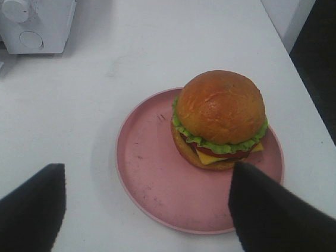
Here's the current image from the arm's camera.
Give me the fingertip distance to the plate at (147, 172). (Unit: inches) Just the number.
10.5

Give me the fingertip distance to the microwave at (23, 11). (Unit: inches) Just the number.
15.6

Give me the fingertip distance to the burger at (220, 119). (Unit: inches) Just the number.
8.7

